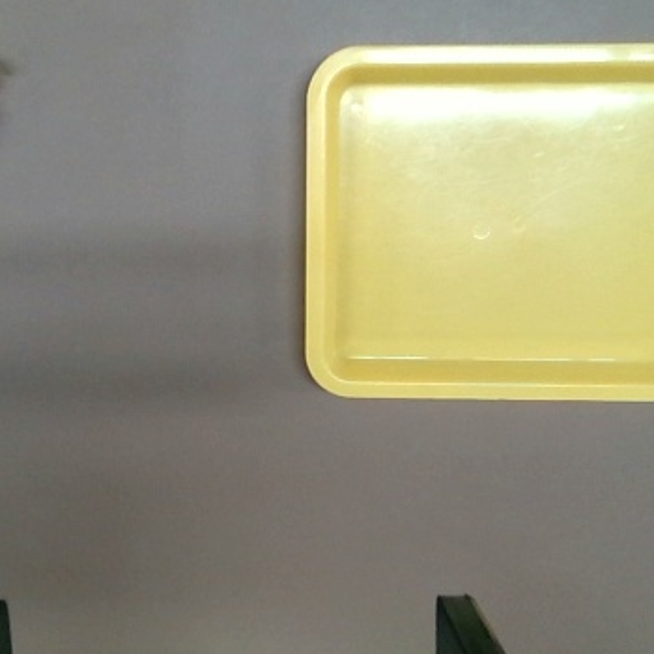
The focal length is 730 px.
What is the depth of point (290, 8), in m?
0.53
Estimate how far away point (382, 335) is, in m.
0.59
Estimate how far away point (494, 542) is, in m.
0.64
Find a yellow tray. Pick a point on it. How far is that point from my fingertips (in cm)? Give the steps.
Where the fingertips would meet: pixel (224, 610), depth ≈ 16.4 cm
Yellow tray: pixel (535, 213), depth ≈ 55.8 cm
Ahead = object depth - fingertip depth = 55.8 - 16.4 = 39.4 cm
Right of the fingertips ≈ 21.5 cm
Down from the fingertips ≈ -16.3 cm
Distance = sqrt(ahead^2 + right^2 + down^2) = sqrt(39.4^2 + 21.5^2 + (-16.3)^2) = 47.8 cm
